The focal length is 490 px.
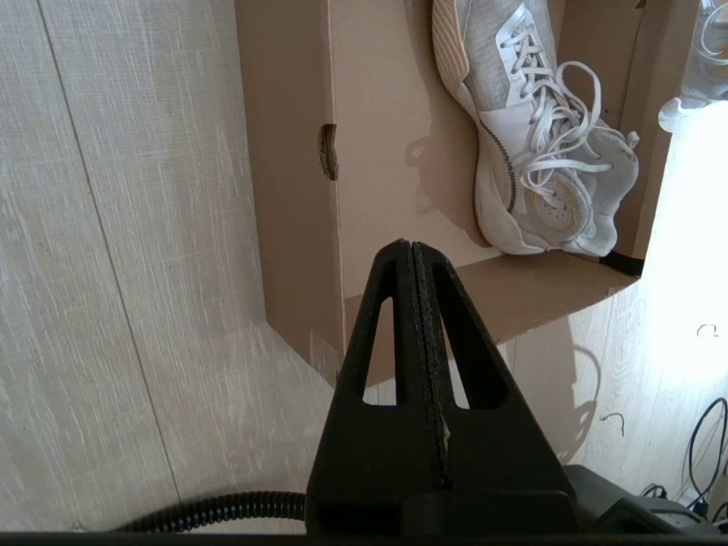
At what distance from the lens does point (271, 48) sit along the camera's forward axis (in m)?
0.28

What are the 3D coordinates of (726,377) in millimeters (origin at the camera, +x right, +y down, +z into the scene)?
(706, 204, 945)

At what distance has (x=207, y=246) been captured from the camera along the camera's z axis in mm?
348

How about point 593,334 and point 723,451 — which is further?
point 723,451

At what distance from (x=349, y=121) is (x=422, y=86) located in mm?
71

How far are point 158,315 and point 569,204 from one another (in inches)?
12.55

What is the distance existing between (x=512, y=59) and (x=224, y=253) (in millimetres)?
259

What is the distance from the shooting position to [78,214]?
0.983ft

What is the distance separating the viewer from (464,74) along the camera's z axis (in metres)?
0.37

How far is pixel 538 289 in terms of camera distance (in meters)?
0.40

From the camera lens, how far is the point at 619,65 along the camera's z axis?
0.40m

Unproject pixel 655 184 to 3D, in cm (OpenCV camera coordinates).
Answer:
(23.9, -7.2, 40.1)

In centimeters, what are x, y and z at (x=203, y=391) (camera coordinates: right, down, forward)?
(-12.4, 9.1, 37.8)

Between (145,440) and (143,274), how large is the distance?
0.422ft

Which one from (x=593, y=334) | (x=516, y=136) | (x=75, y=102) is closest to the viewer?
(x=75, y=102)

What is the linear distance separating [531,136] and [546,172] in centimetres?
3.1

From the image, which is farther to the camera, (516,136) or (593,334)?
(593,334)

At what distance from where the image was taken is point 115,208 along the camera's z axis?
0.31 metres

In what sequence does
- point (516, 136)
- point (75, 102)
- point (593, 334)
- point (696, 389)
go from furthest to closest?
point (696, 389), point (593, 334), point (516, 136), point (75, 102)

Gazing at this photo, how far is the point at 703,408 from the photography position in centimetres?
93.8

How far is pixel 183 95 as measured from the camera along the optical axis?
31.1cm

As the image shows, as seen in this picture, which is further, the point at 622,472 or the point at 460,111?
the point at 622,472

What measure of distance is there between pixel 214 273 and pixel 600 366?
0.56 meters
